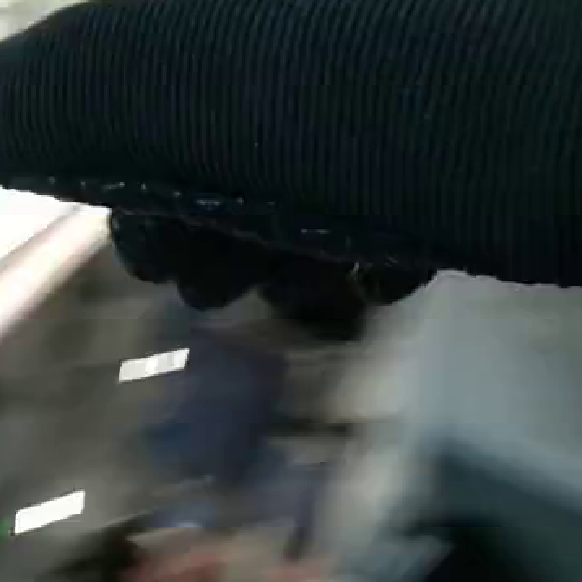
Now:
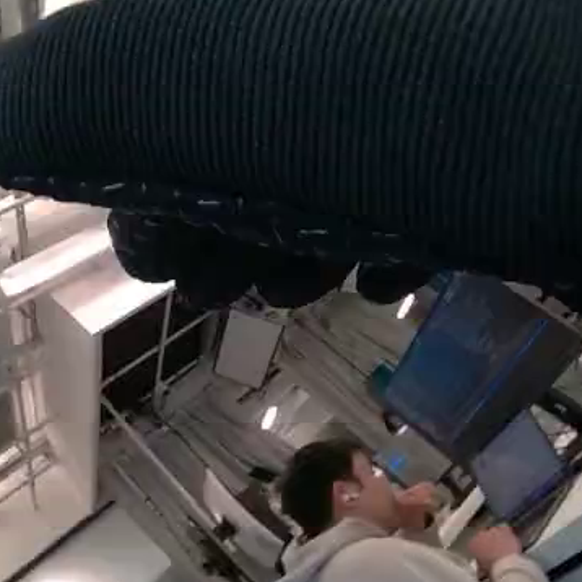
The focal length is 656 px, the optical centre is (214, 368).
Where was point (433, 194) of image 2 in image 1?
on the gripper
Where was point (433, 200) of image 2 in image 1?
on the gripper
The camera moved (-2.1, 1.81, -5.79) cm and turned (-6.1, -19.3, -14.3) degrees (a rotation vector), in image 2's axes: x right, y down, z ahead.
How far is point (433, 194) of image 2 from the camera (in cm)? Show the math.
In image 1: it moves with the camera, so can't triangulate
Depth ≈ 6.2 cm
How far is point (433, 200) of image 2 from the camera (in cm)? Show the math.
In image 1: it moves with the camera, so can't triangulate
Depth ≈ 6.3 cm
